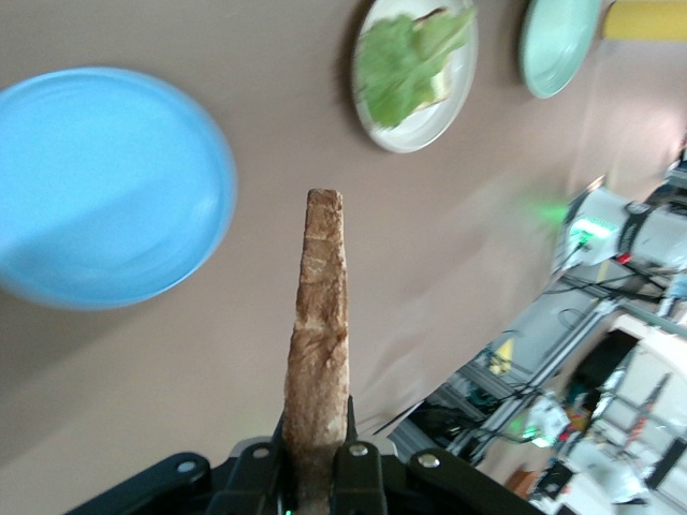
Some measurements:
Kindly provide the distance between pixel [175, 431] and pixel [46, 104]. (in centimetres)
39.1

Guess how far pixel [496, 99] is from the lens. (in centimetres)
64.5

Depth-wise, which is further back, pixel [181, 93] or pixel [397, 165]?
pixel [397, 165]

Distance of pixel [594, 70] from the lens? (in centimetres)
80.7

